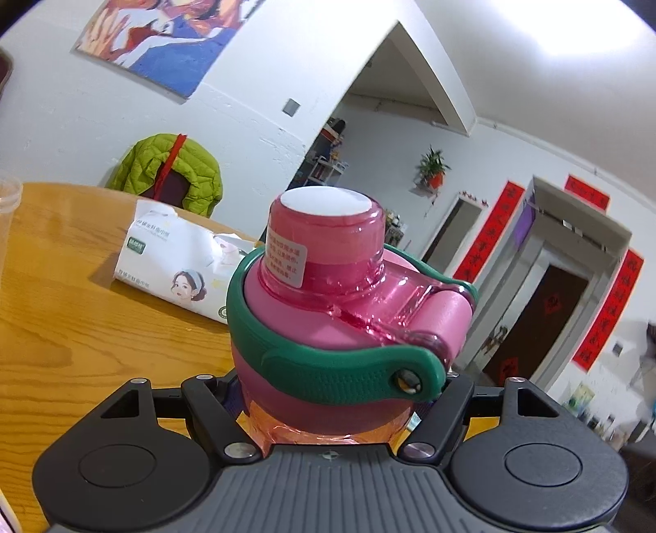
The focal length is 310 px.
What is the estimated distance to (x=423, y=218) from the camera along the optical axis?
2.99 m

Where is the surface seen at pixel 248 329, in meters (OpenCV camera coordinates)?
(-0.024, 0.012, 0.084)

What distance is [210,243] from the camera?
0.32 m

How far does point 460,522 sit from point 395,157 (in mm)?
3658

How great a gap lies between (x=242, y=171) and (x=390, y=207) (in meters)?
2.01

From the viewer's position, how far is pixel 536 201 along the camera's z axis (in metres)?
2.69

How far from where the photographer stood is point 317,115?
170.2cm

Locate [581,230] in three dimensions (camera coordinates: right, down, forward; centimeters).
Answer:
(258.8, -58.5, 232.3)

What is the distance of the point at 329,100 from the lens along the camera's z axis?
5.515 ft

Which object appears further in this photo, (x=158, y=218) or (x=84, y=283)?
(x=158, y=218)

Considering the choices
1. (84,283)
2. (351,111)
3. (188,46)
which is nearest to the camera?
(84,283)

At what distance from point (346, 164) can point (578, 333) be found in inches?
143.91

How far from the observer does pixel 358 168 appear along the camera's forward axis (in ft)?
11.60

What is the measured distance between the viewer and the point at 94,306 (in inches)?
8.75

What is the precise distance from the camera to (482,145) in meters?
2.67

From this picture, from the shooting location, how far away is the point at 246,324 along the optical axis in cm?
8.5

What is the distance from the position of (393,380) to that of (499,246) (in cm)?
300.2

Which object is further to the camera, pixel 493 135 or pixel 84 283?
pixel 493 135

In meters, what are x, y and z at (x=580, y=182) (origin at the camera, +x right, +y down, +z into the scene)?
(2.311, -0.970, 1.996)

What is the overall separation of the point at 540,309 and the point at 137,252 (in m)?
4.58

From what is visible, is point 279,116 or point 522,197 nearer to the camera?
point 279,116

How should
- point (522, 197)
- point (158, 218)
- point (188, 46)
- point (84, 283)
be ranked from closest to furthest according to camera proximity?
point (84, 283) < point (158, 218) < point (188, 46) < point (522, 197)

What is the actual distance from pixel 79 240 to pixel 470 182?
3.15 m
